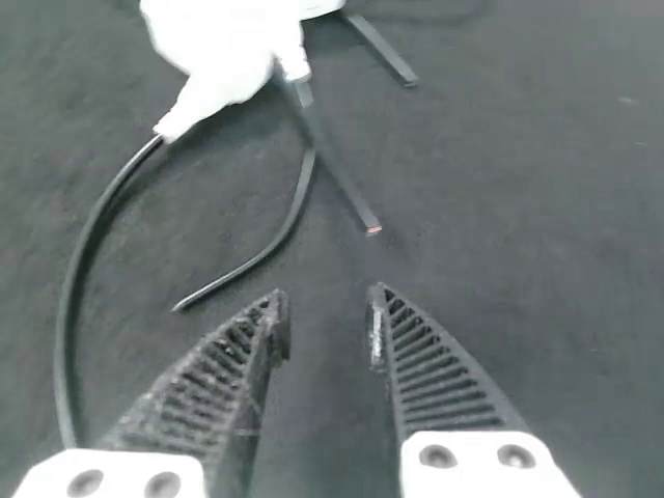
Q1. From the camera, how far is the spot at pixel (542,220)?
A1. about 21.8 cm

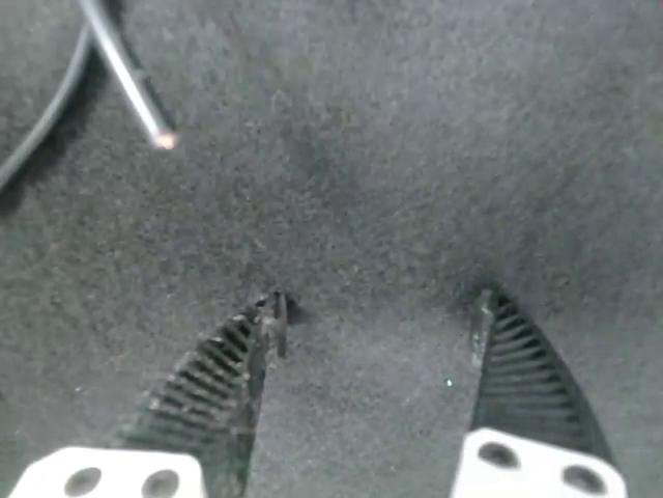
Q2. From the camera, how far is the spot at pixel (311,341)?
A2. about 12.0 cm

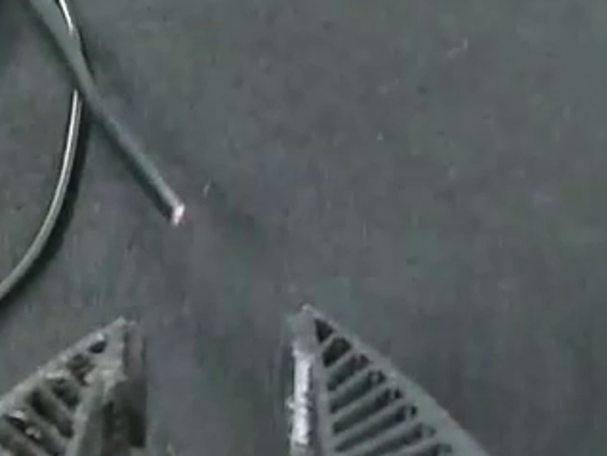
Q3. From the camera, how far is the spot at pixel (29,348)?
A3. about 17.8 cm

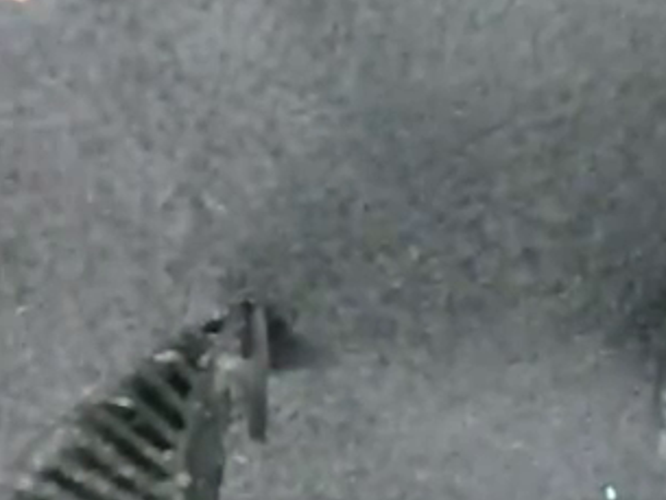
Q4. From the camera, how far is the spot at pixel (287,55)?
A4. about 10.0 cm

